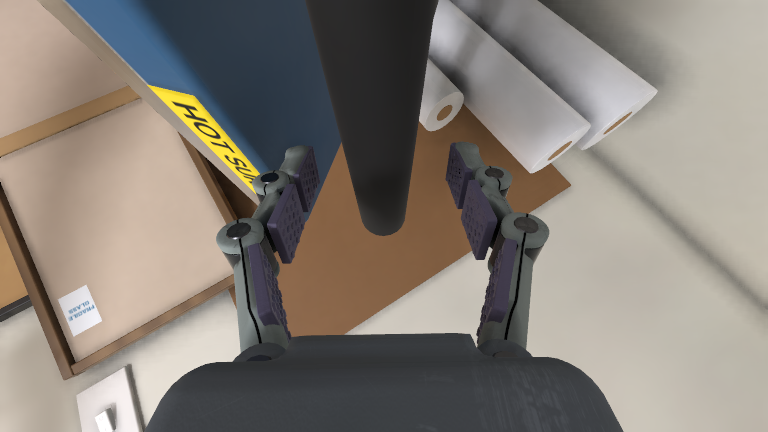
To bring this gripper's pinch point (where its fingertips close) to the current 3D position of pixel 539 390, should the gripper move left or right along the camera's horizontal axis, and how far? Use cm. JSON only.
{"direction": "right", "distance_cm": 2.6}

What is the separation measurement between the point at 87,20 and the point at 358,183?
10.4cm

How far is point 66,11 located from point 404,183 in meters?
0.132

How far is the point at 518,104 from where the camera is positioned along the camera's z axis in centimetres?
36.3

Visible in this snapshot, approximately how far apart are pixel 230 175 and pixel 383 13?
16.9 centimetres

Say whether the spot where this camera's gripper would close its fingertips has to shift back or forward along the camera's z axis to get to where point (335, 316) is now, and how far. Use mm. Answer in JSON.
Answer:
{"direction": "forward", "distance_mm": 282}

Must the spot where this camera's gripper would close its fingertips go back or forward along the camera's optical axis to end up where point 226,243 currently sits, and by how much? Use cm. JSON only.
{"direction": "back", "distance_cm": 4.9}

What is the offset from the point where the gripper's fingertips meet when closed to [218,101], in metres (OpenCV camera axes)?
(-0.068, -0.028, -0.023)

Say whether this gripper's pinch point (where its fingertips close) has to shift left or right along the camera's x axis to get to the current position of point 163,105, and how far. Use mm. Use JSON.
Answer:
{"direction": "left", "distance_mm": 101}

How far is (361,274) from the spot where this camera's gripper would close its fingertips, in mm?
326

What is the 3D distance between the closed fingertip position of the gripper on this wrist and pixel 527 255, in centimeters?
7.5

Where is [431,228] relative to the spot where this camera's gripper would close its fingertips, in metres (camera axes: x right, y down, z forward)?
(0.081, 0.041, 0.329)

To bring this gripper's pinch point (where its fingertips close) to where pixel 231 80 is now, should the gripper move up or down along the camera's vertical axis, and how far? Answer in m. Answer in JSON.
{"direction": "up", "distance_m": 0.038}

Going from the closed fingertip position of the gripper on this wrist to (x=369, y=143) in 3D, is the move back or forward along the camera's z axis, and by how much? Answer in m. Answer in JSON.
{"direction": "back", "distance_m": 0.042}

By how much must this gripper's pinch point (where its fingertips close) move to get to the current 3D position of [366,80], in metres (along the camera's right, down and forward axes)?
(-0.004, -0.016, -0.066)

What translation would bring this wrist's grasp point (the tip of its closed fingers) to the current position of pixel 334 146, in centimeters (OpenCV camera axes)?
(-4.5, -4.5, 11.8)

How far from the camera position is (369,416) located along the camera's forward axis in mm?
42

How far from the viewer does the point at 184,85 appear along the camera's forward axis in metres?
0.105

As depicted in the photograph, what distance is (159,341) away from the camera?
42.1cm

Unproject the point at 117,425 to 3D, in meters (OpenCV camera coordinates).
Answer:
(-0.363, 0.285, 0.377)
